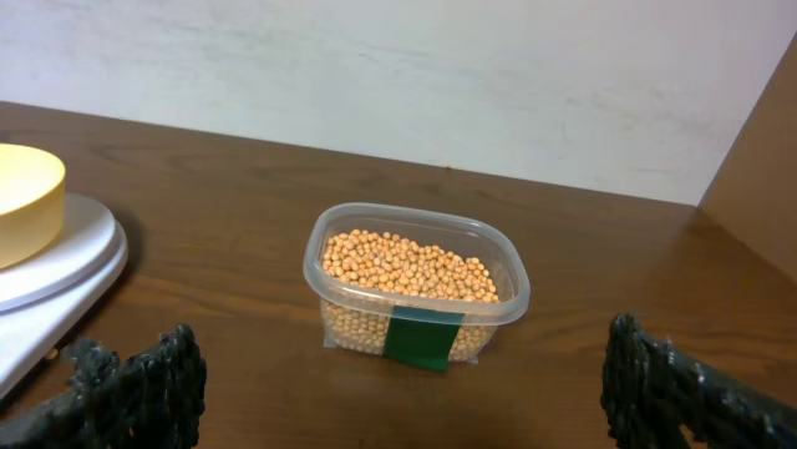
The distance from the camera to the white kitchen scale at (x=54, y=284) comes out to 26.3 cm.
The pale yellow bowl at (x=31, y=168) lies to the gripper's left.
For alignment with the green label at (x=419, y=341), the direction of travel is right.
Along where the gripper points, the separation between its tips and the green label at (x=419, y=341) is 14.5 cm.
Lining my fingers up with the white kitchen scale at (x=54, y=284) takes a sideways move of 22.5 cm to the left.
The camera is separated from the pale yellow bowl at (x=31, y=168) by 29.5 cm.
